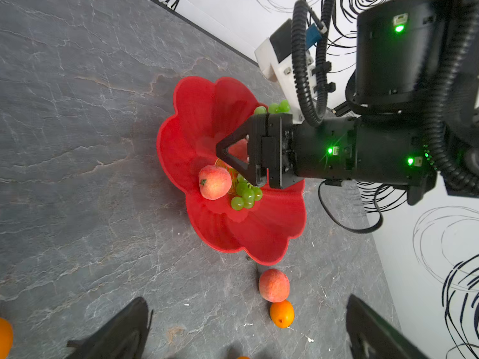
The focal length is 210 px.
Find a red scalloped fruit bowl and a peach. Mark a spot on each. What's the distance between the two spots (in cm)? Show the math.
Red scalloped fruit bowl: at (213, 108), depth ≈ 31.7 cm
Peach: at (274, 285), depth ≈ 27.8 cm
Gap across the image ≈ 24.5 cm
Depth gap = 31.7 - 27.8 = 3.9 cm
Straight-line distance = sqrt(gap across the image^2 + depth gap^2) = sqrt(24.5^2 + 3.9^2) = 24.8 cm
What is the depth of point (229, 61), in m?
0.42
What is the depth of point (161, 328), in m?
0.21
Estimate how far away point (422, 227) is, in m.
0.61
